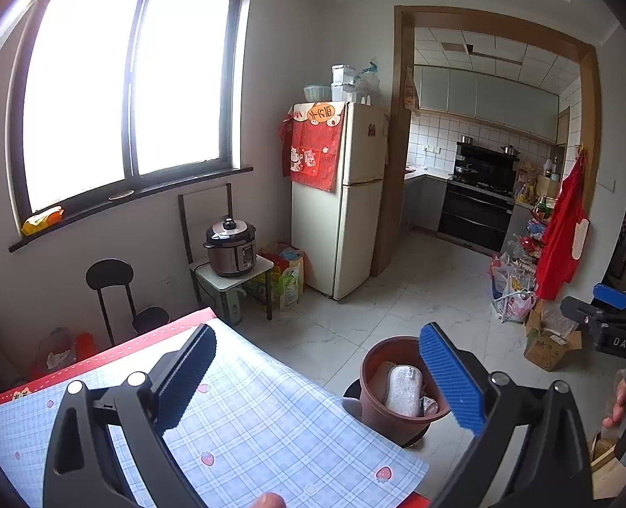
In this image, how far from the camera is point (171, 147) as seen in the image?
1269 mm

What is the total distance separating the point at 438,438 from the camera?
2.891ft

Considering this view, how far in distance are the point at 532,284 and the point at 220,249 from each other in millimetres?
2438

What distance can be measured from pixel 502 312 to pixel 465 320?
39.0 cm

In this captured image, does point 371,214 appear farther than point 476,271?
No

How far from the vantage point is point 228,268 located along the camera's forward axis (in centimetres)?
129.1

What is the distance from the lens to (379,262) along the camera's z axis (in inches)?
84.27

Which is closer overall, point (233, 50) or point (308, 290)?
point (233, 50)

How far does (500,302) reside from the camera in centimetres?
171.8

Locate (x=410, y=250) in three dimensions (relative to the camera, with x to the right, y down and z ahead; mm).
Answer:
(1090, -46, 2717)

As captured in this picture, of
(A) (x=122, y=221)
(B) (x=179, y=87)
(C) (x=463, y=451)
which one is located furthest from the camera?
(B) (x=179, y=87)

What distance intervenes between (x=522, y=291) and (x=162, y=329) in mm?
2318

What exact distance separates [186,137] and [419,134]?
320.7 cm

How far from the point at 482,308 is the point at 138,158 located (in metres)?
2.722

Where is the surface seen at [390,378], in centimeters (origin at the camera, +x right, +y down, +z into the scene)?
(19.2, 31.4, 56.4)

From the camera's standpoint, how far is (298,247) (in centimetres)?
192.6

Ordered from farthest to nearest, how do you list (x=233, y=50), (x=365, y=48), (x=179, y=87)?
(x=365, y=48), (x=233, y=50), (x=179, y=87)

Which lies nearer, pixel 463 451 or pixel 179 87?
pixel 463 451

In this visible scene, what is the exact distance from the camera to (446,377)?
0.265ft

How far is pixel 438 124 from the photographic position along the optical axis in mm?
2977

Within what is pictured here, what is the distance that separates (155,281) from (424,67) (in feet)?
12.517

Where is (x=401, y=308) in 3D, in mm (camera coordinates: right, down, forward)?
(676, 413, 1826)

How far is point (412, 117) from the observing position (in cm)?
318.3
